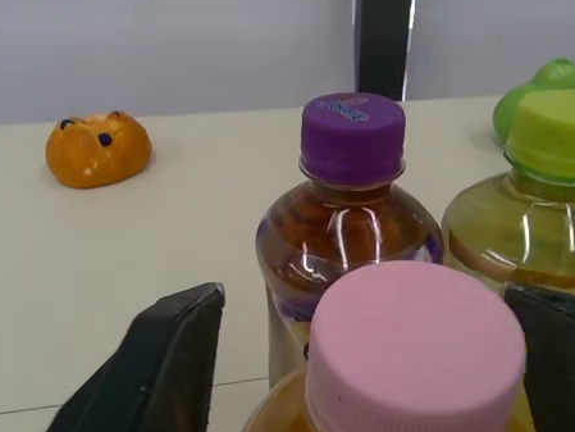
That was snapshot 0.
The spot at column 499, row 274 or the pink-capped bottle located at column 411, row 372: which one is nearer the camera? The pink-capped bottle located at column 411, row 372.
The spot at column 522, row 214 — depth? 0.141 m.
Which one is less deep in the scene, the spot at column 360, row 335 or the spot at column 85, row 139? The spot at column 360, row 335.
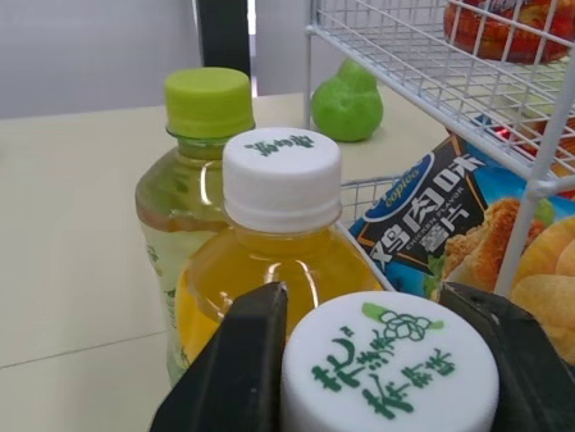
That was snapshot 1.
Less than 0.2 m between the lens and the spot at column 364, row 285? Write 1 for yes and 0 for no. 1
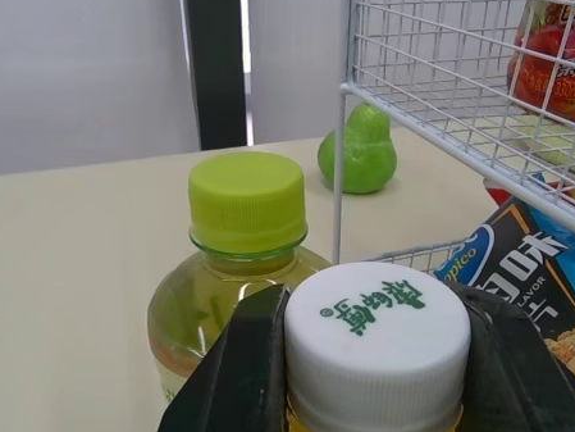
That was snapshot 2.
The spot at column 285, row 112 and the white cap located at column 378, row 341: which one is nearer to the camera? The white cap located at column 378, row 341.
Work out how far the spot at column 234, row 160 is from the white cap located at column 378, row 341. 0.077 m.
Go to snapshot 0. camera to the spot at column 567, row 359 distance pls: 0.071 m.
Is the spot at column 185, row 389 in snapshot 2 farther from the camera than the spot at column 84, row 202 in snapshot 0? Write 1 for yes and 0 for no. 0
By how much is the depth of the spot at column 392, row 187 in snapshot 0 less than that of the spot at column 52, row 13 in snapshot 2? 0.432 m.
